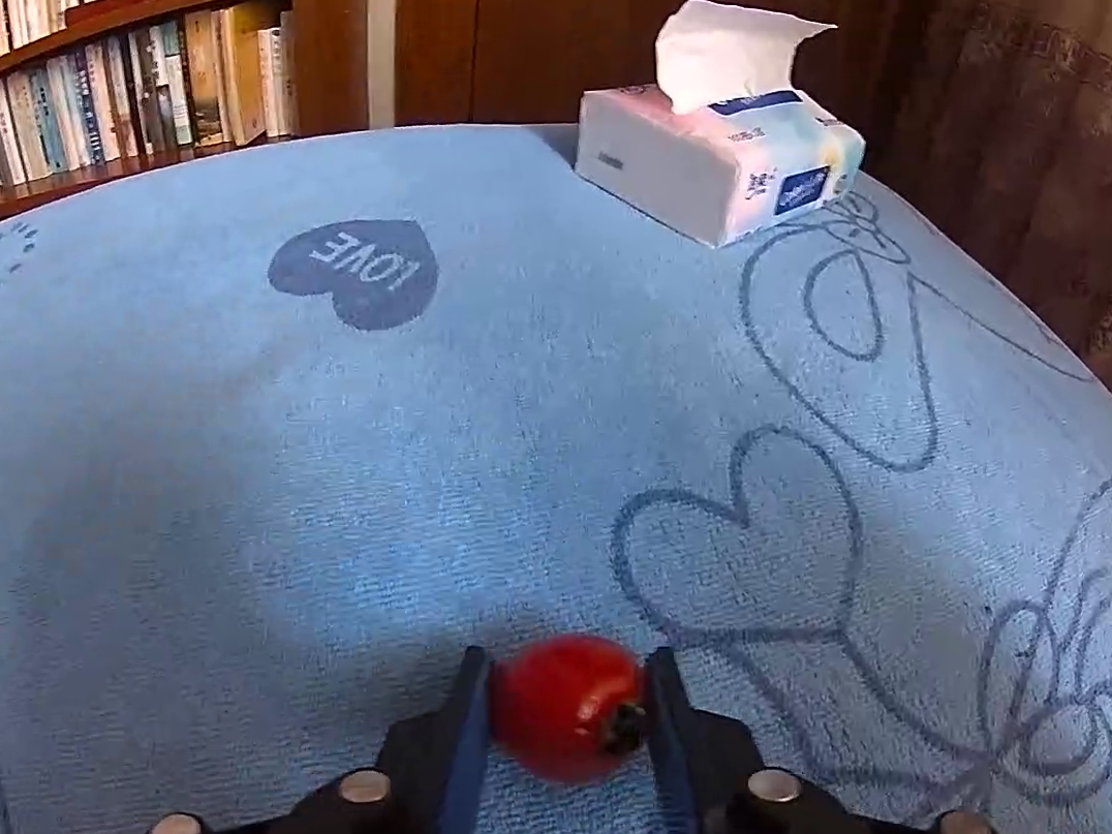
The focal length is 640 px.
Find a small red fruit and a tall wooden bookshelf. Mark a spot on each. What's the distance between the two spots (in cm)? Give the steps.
Small red fruit: pixel (567, 715), depth ≈ 10.6 cm
Tall wooden bookshelf: pixel (326, 29), depth ≈ 63.6 cm
Gap in the image plane ≈ 75.8 cm
Depth gap = 63.6 - 10.6 = 53.0 cm
Distance = √(gap in the image plane² + depth gap²) = √(75.8² + 53.0²) = 92.5 cm
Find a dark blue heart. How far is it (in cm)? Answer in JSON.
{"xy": [377, 268], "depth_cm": 21.3}
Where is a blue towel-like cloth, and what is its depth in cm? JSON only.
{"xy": [251, 435], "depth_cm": 15.8}
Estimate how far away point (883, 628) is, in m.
0.144
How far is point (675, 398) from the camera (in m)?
0.184
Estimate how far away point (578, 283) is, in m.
0.216
